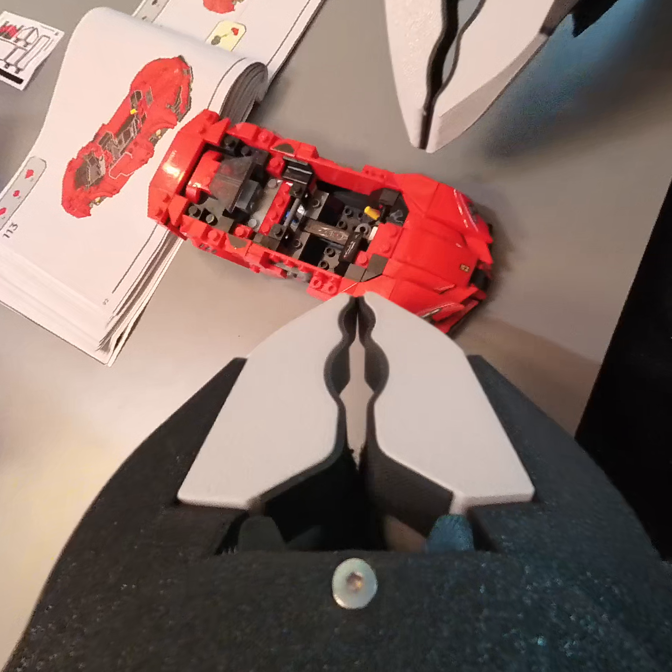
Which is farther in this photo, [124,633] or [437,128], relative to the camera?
[437,128]

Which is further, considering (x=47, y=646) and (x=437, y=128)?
(x=437, y=128)

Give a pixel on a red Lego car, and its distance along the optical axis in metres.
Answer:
[421, 228], 0.164 metres

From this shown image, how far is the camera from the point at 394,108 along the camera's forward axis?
206 millimetres

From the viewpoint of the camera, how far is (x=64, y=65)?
0.242 meters

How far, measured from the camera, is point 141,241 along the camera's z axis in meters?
0.221

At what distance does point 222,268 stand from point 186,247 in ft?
0.092

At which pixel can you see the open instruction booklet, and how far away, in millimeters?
(101, 175), 234 millimeters

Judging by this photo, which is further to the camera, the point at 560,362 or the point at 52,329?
the point at 52,329

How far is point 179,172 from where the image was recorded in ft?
0.625

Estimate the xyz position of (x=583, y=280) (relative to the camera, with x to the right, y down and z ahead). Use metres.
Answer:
(0.117, -0.027, 0.169)

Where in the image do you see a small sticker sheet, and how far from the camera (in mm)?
(15,49), 277 mm

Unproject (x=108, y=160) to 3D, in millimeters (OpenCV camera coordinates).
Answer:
(-137, -108, 233)

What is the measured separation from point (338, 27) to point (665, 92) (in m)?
0.183

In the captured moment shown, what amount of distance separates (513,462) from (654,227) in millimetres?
171

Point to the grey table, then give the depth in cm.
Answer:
(205,334), 20.7 cm

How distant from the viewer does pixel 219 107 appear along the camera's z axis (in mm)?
205

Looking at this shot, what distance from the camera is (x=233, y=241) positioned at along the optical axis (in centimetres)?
18.1

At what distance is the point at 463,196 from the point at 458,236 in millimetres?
18

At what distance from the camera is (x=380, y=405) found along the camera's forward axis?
0.081 metres

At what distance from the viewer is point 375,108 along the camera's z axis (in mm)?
208
